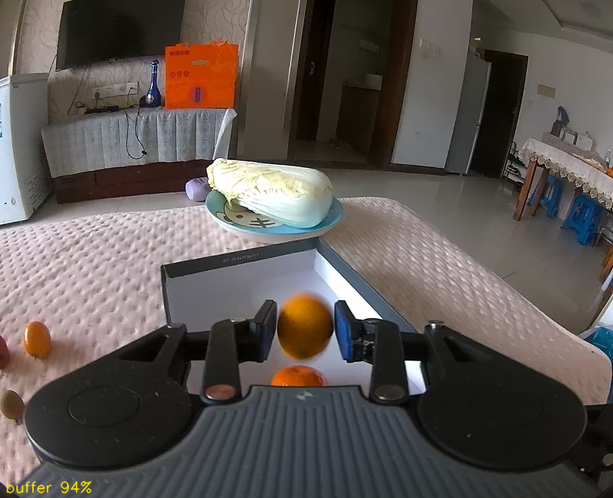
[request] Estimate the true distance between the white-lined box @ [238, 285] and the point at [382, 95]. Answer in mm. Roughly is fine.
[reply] The real-world distance between the white-lined box @ [238, 285] and the point at [382, 95] is approximately 2708 mm.
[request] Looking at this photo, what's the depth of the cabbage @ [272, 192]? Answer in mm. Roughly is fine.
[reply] From where the picture was taken, the cabbage @ [272, 192] is about 382 mm away.
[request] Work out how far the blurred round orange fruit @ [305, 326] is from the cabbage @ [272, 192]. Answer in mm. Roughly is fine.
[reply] The distance separating the blurred round orange fruit @ [305, 326] and the cabbage @ [272, 192] is roughly 279 mm.
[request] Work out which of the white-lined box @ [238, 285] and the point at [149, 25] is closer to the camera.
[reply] Of the white-lined box @ [238, 285] and the point at [149, 25], the lower depth value goes to the white-lined box @ [238, 285].
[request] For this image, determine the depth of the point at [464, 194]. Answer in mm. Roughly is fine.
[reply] The range from the camera to the point at [464, 194] is 2567 mm.
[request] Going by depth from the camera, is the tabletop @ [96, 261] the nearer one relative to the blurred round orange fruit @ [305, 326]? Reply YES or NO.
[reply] NO
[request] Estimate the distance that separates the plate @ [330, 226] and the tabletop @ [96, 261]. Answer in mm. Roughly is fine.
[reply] distance from the plate @ [330, 226] to the tabletop @ [96, 261] is roughly 312 mm
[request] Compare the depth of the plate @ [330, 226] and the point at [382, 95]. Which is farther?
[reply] Measured from the camera, the farther of the plate @ [330, 226] and the point at [382, 95] is the point at [382, 95].
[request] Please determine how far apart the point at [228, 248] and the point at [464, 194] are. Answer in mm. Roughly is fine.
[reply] Between the point at [228, 248] and the point at [464, 194], the distance is 2836 mm.
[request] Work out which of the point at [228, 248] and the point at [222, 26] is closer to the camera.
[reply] Measured from the camera, the closer of the point at [228, 248] and the point at [222, 26] is the point at [228, 248].
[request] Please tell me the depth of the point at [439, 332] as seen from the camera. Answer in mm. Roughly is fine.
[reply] The depth of the point at [439, 332] is 89 mm.
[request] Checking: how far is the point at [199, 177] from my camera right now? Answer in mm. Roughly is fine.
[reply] The camera is separated from the point at [199, 177] by 1616 mm.
